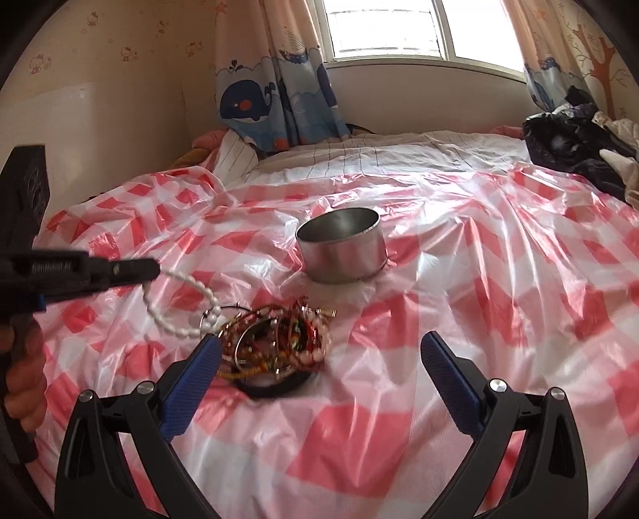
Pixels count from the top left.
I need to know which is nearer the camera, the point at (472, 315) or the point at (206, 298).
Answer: The point at (472, 315).
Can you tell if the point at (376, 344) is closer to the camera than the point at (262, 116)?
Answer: Yes.
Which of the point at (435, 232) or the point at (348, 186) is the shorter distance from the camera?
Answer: The point at (435, 232).
